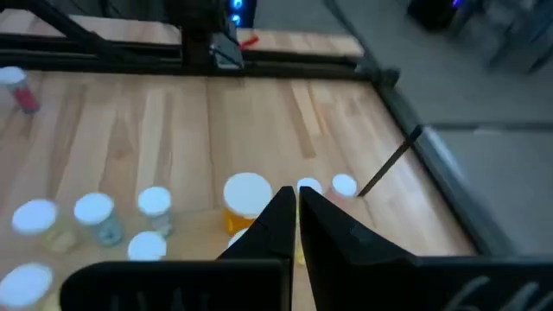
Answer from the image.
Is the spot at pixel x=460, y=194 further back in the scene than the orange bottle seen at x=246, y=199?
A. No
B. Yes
B
